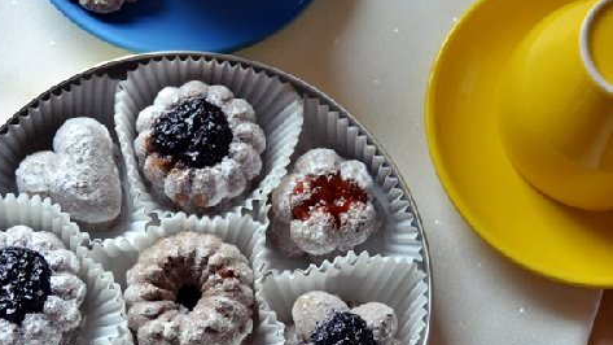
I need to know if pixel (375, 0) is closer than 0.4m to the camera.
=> No
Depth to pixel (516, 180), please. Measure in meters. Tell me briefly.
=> Pixel (516, 180) lies at roughly 0.75m from the camera.
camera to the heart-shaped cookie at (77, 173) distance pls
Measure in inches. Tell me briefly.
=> The depth of the heart-shaped cookie at (77, 173) is 28in.
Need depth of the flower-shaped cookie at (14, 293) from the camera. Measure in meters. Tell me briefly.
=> Looking through the camera, the flower-shaped cookie at (14, 293) is about 0.70m away.
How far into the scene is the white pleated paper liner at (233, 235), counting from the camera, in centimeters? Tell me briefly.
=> The range from the camera to the white pleated paper liner at (233, 235) is 74cm.
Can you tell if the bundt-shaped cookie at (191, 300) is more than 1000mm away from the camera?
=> No
